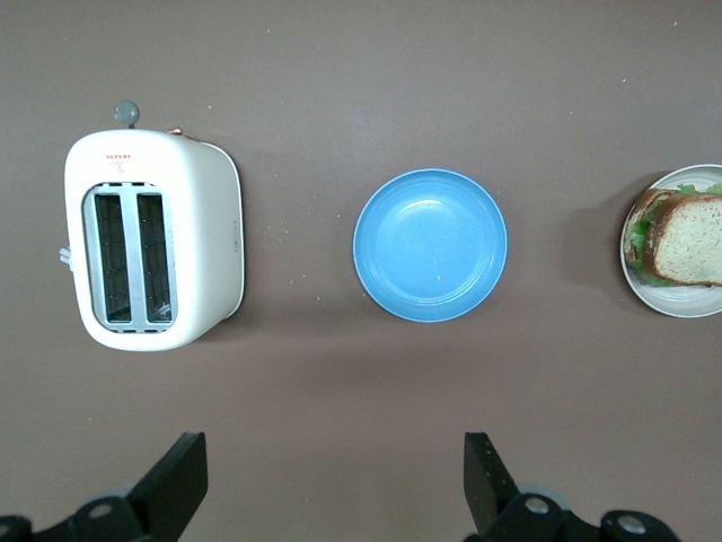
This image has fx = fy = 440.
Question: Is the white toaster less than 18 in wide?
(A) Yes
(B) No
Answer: A

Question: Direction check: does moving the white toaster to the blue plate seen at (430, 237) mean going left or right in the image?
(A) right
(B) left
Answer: A

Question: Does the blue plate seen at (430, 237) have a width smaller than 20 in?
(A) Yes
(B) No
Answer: A

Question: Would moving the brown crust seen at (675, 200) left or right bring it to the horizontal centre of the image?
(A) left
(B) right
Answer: A

